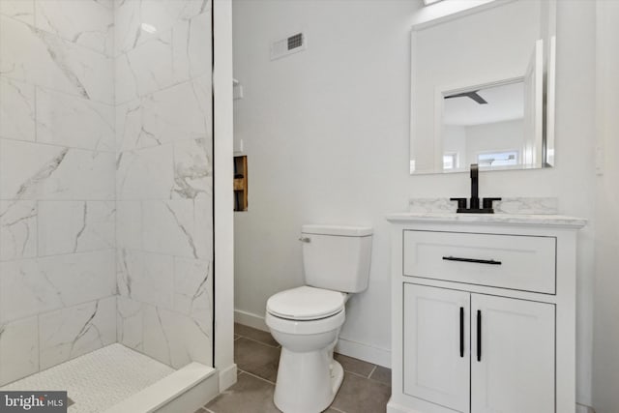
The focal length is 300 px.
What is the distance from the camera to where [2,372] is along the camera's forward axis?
1514mm

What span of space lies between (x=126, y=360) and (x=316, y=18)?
247 cm

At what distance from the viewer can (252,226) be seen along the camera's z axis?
241cm

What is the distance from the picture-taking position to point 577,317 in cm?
137

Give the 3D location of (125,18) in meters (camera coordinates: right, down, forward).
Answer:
(-1.16, -1.18, 1.90)

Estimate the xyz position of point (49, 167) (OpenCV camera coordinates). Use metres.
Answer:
(-1.45, -0.22, 1.69)

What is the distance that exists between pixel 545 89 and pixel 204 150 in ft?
5.53

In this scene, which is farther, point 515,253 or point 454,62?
point 454,62

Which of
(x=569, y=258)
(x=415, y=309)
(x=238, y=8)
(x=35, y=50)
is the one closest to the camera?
(x=569, y=258)

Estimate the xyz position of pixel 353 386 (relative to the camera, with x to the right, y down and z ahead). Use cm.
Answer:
(24, 97, 163)

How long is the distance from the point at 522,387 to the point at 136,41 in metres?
2.58

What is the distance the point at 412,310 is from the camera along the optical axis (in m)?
1.33

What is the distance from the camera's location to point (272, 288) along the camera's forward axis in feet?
7.59

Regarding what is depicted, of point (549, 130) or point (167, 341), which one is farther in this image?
point (167, 341)

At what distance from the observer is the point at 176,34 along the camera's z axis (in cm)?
165

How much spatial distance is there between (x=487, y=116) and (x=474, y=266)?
825 mm

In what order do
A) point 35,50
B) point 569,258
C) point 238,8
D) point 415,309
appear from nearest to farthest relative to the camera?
point 569,258 → point 415,309 → point 35,50 → point 238,8

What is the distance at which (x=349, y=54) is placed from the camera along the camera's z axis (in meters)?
1.92

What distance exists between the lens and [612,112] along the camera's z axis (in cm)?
118

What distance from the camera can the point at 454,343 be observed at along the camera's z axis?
4.05 ft

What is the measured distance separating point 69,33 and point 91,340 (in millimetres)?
1844

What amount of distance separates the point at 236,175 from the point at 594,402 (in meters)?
2.45

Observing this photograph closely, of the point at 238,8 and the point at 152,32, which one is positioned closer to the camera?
the point at 152,32
